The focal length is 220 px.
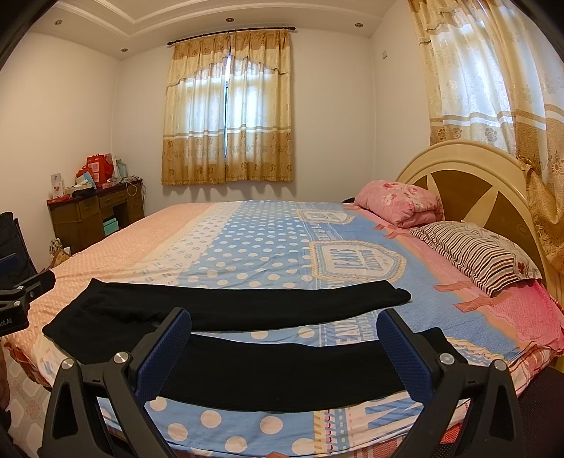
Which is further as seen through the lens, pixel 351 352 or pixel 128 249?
pixel 128 249

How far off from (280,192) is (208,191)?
2.748 ft

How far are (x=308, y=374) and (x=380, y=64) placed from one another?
2772 mm

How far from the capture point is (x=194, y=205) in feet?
5.480

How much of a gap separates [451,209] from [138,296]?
155.0 centimetres

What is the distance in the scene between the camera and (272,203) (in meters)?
1.686

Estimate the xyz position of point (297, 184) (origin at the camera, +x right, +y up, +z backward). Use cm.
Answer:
(17.5, 49.9, -248.5)

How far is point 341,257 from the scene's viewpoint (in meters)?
0.734

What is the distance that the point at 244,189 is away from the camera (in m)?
2.513

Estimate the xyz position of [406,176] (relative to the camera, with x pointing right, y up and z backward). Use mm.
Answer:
(1022, 453, -1603)

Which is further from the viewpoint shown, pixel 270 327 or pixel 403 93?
pixel 403 93

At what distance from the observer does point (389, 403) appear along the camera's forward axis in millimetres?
211

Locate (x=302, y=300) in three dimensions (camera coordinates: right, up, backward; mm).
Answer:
(46, -161, -487)

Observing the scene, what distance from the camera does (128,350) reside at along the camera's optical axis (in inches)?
11.62

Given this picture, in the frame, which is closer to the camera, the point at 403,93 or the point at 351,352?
the point at 351,352

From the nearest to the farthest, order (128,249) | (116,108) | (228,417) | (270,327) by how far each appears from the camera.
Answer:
(228,417) → (270,327) → (128,249) → (116,108)

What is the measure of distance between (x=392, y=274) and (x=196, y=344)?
1.860 feet

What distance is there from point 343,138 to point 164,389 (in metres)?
2.584

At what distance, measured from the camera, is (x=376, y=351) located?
12.44 inches

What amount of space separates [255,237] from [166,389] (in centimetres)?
70.5

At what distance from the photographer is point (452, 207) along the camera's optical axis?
3.475 ft

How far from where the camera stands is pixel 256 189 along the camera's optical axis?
2.510m

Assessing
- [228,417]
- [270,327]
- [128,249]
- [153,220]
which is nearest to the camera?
[228,417]
